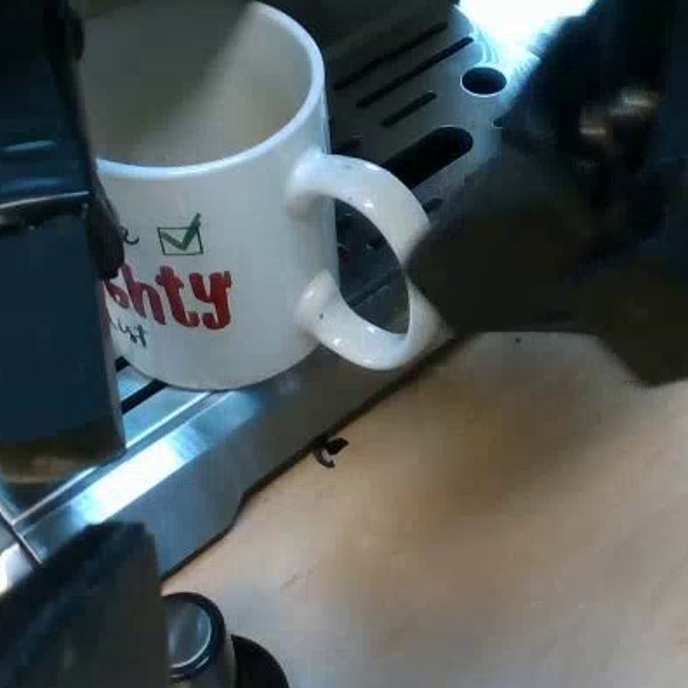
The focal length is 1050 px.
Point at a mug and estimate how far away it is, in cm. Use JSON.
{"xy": [211, 195], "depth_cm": 27.5}
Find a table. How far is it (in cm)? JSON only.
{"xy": [558, 499], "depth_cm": 38.5}
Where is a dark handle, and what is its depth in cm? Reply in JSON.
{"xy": [28, 256], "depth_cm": 18.8}
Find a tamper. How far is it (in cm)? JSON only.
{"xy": [202, 673], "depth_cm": 27.6}
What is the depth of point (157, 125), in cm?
32.1
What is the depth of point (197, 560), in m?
0.37
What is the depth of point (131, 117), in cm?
31.7
